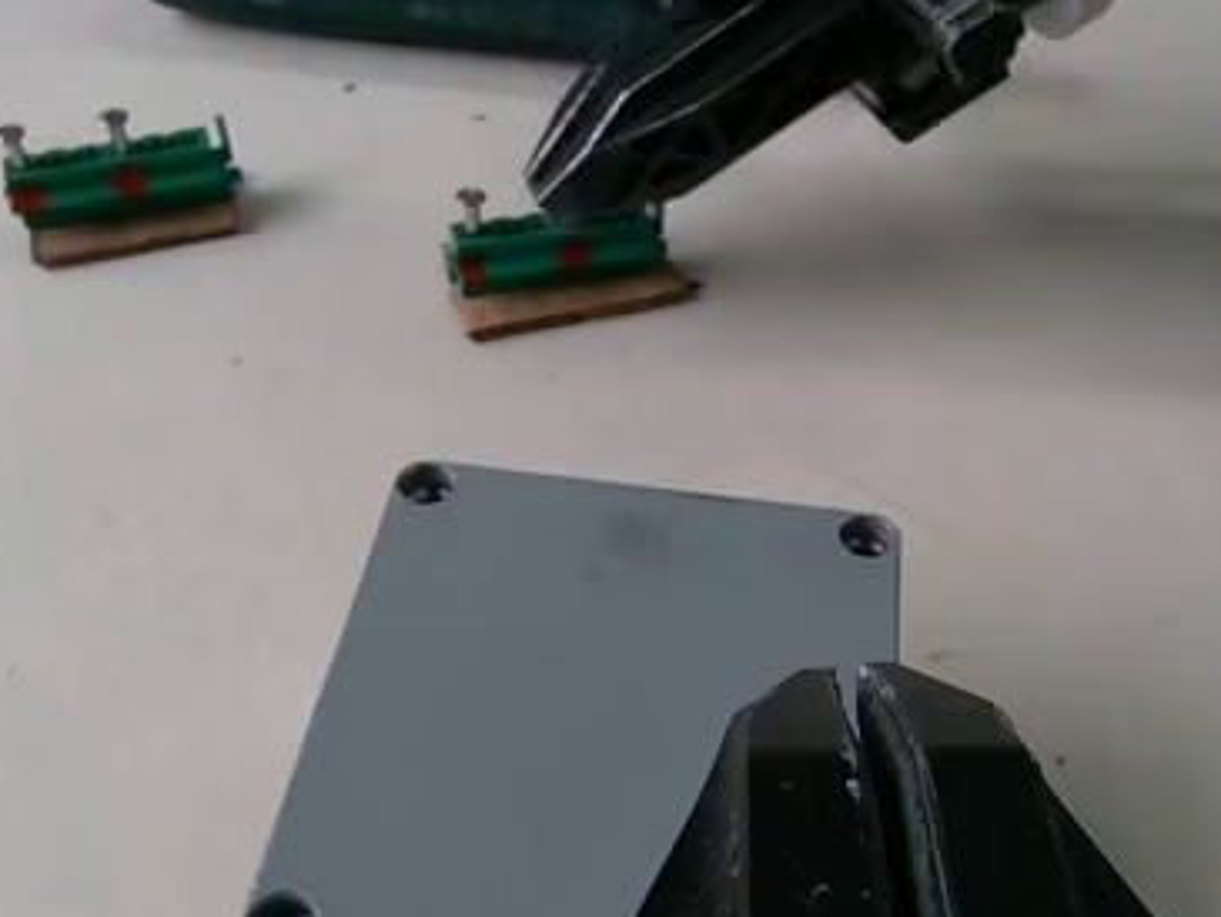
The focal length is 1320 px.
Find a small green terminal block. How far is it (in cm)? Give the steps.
Pixel: (493, 256)
Edges: (449, 242), (664, 242)
Size in pixels = 664 − 449 = 215 px
Real size ≈ 4.5 cm
Distance from the camera = focal length × real size / size in pixels = 1320 × 4.5 / 215 = 27.6 cm
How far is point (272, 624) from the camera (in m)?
0.228
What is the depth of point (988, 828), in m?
0.071
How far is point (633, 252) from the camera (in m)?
0.277
